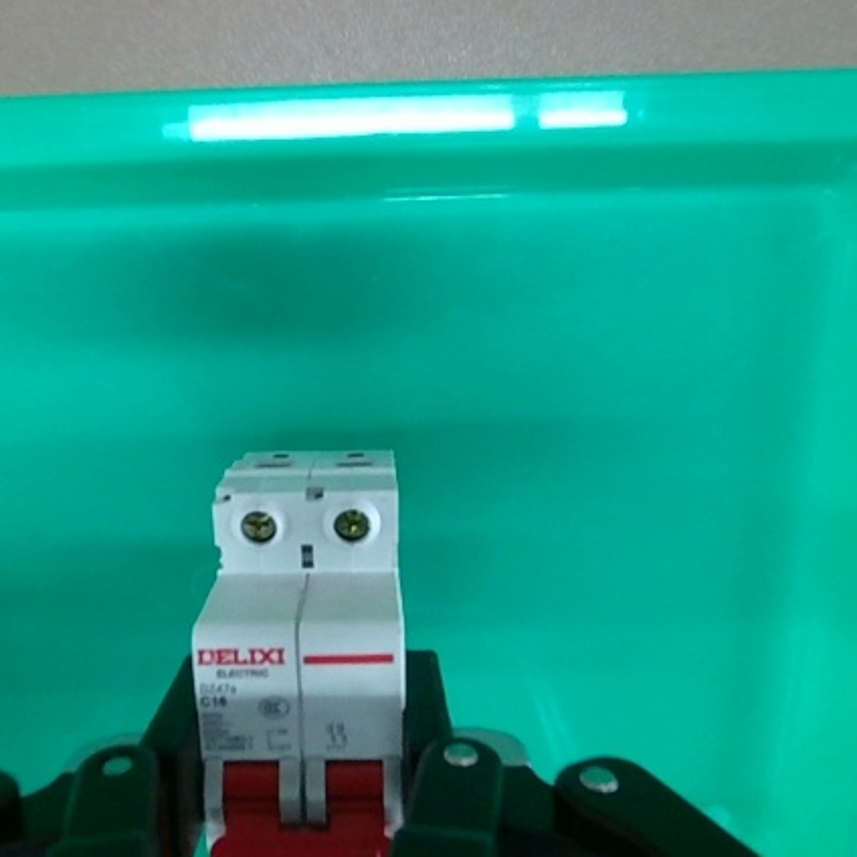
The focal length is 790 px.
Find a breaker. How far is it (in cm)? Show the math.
Position in the image: (300, 629)
Edge pixels: (195, 667), (403, 667)
Apparent size = 403 - 195 = 208 px
True size ~ 3.5 cm
Distance = focal length * true size / apparent size = 790 * 3.5 / 208 = 13.3 cm
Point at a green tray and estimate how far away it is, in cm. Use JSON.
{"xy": [663, 330], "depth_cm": 21.1}
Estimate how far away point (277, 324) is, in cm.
20.9
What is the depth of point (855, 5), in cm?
19.1
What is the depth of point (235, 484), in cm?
15.5
